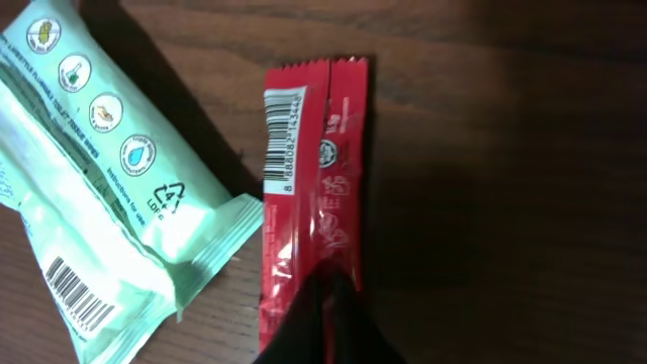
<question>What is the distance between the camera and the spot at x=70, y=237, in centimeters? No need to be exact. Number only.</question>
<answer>10</answer>
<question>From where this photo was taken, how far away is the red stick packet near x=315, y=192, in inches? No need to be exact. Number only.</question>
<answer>4</answer>
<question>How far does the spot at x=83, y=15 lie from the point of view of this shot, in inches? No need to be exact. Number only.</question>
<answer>5</answer>
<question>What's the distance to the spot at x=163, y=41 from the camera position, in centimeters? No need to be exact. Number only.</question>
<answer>13</answer>
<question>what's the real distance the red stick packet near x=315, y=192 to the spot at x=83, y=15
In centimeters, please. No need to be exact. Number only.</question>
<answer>13</answer>
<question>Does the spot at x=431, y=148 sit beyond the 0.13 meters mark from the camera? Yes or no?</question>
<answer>No</answer>
